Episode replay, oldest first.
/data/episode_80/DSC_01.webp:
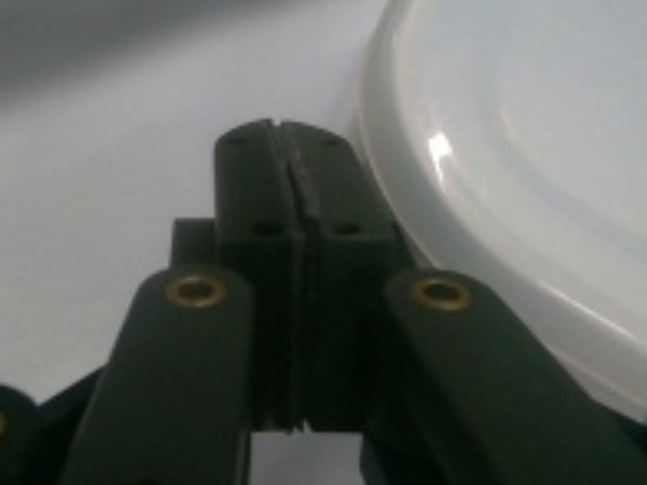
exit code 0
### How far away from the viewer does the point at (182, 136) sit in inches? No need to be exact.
6 inches.

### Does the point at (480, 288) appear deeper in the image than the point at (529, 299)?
No.

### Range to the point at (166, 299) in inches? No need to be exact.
3 inches.

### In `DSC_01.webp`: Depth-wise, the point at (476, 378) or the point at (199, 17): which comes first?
The point at (476, 378).

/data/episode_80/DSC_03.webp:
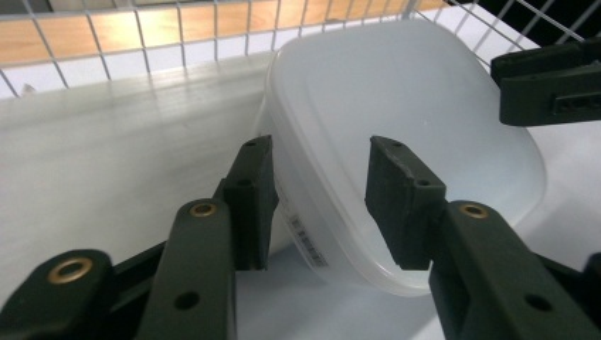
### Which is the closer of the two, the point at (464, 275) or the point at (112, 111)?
The point at (464, 275).

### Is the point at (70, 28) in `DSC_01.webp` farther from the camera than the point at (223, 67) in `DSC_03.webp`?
No.

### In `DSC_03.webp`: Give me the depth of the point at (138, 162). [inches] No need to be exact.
7 inches.

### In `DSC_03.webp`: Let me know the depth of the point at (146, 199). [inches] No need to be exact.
6 inches.

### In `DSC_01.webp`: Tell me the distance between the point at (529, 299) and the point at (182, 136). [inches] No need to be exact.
3 inches.

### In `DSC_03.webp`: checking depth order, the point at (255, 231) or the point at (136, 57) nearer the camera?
The point at (255, 231).

